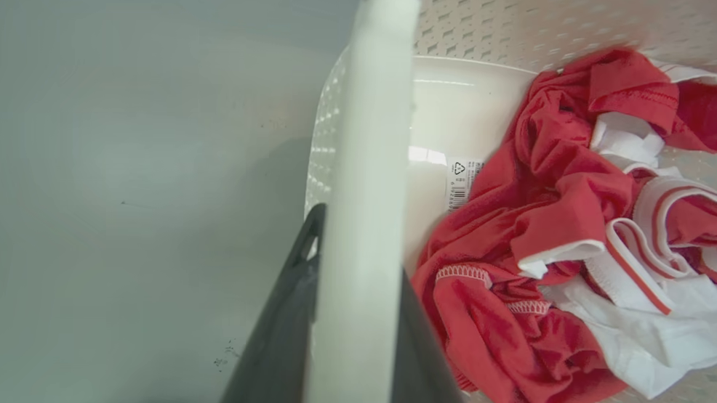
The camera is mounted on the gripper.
how far away is the spot at pixel (88, 232) from the camera in this shot
The range from the camera to the spot at pixel (88, 232) is 30.7 cm.
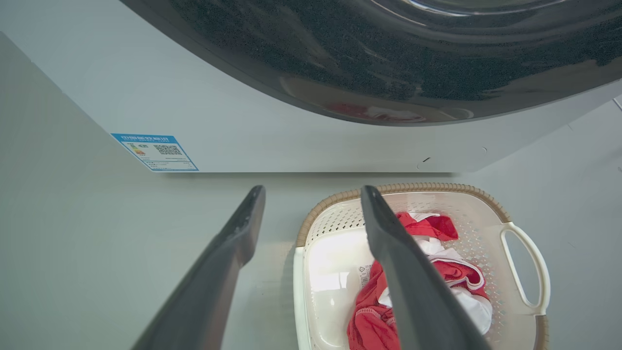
how far away is the spot at pixel (49, 231) from the camera in this shot
The range from the camera to the spot at pixel (49, 231) is 29.9 cm.
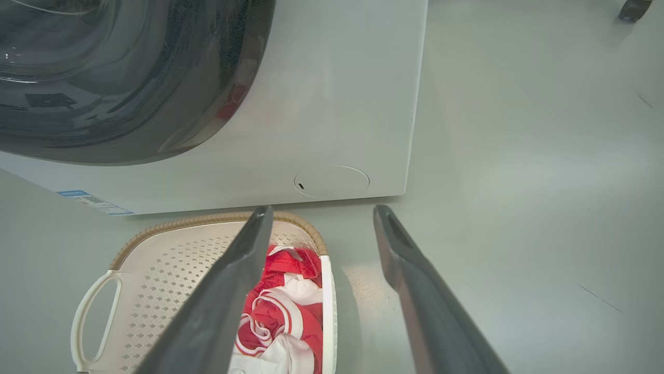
how far away is the laundry basket at (171, 259) from the camera in this shot
The range from the camera to the laundry basket at (171, 259) is 39.2 cm.
